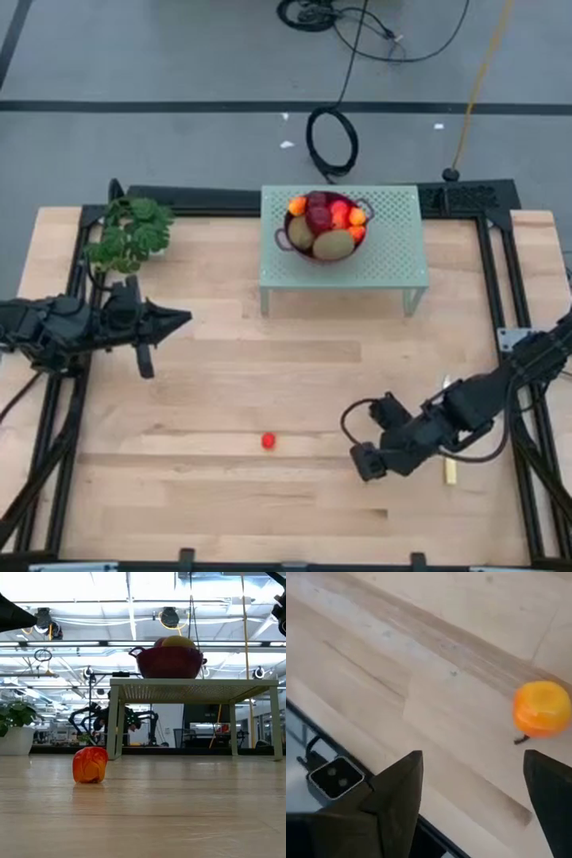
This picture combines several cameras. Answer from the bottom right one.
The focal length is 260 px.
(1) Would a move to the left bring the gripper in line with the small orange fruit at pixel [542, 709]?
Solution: No.
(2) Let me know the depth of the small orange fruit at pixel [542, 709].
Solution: Approximately 12.9 cm.
